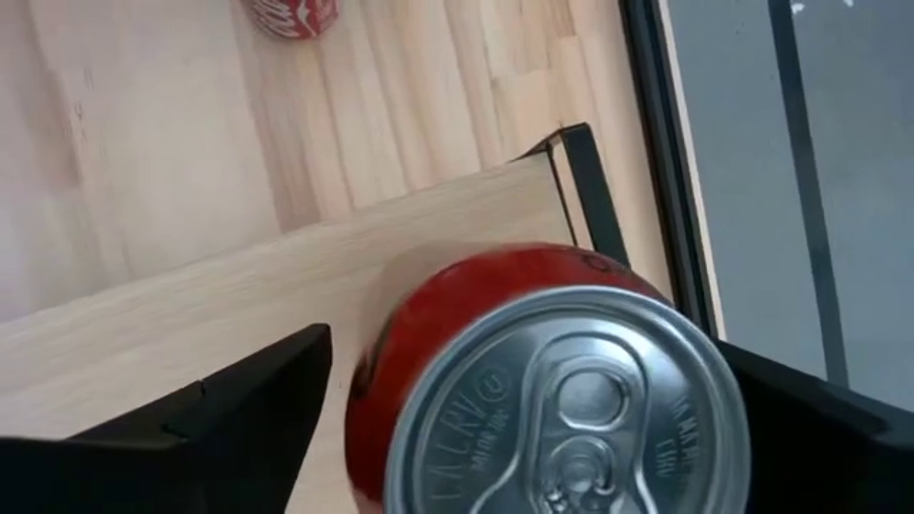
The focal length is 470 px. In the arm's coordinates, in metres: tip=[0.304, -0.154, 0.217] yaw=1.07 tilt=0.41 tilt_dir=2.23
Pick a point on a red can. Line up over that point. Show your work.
Red can: at (543, 386)
Going straight down, the gripper lands at: (498, 340)
Error right in the image ≈ -0.003 m
Error up in the image ≈ -0.001 m
Image right, in the arm's axes = (cos(yaw), sin(yaw)) = (cos(1.07), sin(1.07)) = (0.480, 0.877)
Image up, in the arm's axes = (-sin(yaw), cos(yaw)) = (-0.877, 0.480)
Move = error right * image right + error up * image up = -0.003 * (0.480, 0.877) + (-0.001) * (-0.877, 0.480) = (-0.001, -0.003) m
Target = tip + move = (0.304, -0.154) + (-0.001, -0.003) = (0.303, -0.157) m
Distance to move = sqrt((-0.001)^2 + (-0.003)^2) = 0.003 m
Lined up before the move (within 0.02 m)? 0.003 < 0.02, so yes
